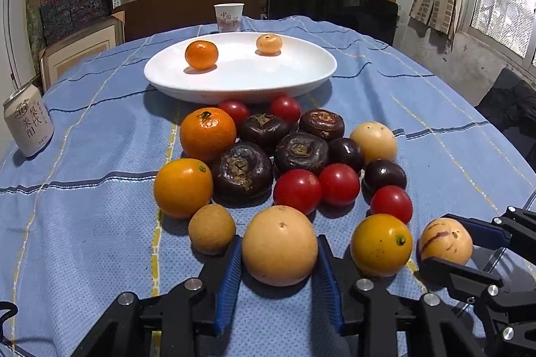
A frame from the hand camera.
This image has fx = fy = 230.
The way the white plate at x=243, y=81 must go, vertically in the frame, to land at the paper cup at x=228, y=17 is up.
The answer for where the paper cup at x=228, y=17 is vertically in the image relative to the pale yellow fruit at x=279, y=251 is up.
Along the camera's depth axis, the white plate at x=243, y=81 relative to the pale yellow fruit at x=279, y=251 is farther.
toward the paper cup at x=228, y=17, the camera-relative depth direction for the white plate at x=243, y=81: farther
